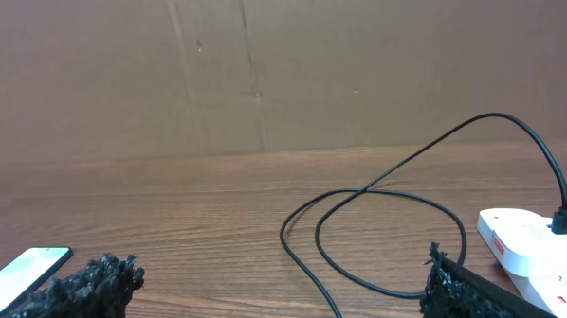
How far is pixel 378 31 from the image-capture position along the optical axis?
533 millimetres

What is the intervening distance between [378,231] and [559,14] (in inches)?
17.77

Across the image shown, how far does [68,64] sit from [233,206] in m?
0.515

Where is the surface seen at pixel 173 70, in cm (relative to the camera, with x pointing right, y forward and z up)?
(-22.4, 62.6, 18.1)

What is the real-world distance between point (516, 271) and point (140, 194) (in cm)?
54.8

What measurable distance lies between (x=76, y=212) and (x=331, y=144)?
48.6 cm

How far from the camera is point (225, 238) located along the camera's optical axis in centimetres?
41.0

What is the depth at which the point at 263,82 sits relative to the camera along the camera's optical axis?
0.605m

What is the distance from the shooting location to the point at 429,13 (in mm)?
508

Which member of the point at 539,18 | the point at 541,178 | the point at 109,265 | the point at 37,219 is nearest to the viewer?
the point at 109,265

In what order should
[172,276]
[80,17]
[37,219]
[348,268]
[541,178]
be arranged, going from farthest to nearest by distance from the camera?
1. [80,17]
2. [37,219]
3. [541,178]
4. [172,276]
5. [348,268]

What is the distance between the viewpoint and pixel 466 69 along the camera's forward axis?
532 mm

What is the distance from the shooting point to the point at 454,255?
334 millimetres

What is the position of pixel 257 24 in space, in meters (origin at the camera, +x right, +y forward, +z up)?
(-0.048, 0.563, 0.248)

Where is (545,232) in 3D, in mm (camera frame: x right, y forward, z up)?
(231, 269, -65)

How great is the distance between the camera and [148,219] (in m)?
0.479

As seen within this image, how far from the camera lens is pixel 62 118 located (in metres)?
0.722

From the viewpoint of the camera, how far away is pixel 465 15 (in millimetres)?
500

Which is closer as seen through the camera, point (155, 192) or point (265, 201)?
point (265, 201)

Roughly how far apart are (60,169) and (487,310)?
0.878 m

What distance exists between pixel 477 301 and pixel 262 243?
33.7cm

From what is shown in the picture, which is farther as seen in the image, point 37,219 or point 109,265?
point 37,219

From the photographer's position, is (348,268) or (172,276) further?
(172,276)
